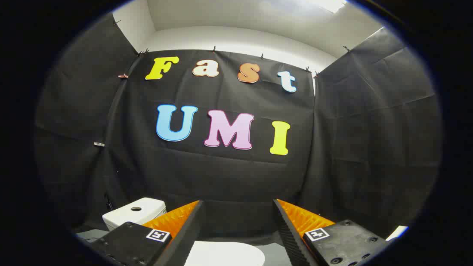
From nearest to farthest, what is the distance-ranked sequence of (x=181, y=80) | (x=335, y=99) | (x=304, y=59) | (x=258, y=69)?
(x=335, y=99)
(x=181, y=80)
(x=258, y=69)
(x=304, y=59)

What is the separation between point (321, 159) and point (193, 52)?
168.7 cm

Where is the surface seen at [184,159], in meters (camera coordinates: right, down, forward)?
(-0.369, 0.207, 0.924)

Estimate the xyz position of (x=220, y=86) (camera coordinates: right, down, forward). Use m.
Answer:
(-0.131, -0.452, 1.123)

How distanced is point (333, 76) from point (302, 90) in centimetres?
38.1

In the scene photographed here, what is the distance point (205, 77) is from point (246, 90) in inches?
14.96

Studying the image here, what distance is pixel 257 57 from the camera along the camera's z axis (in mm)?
1278

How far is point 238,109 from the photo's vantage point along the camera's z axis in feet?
3.586

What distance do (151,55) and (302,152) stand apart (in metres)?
1.924

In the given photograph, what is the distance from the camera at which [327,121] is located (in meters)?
1.003

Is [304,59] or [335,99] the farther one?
[304,59]

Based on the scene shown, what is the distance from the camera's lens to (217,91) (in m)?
1.103

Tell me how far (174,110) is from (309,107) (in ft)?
3.927

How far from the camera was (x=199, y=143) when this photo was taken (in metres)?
0.970

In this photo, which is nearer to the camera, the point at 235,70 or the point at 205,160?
the point at 205,160

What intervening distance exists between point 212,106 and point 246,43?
1142mm

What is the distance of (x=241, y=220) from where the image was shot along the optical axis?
893 millimetres

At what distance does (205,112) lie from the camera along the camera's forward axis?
1039 mm

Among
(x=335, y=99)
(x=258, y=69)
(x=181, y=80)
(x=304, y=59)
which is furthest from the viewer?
(x=304, y=59)

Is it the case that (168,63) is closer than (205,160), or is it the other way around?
(205,160)

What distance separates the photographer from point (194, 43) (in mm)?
1280

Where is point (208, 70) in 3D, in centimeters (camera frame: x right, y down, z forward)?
(-25.6, -66.2, 115.2)

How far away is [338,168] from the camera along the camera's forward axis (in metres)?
0.773
